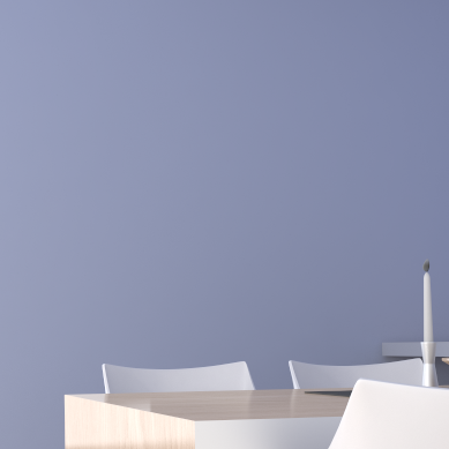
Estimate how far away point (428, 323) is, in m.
2.73
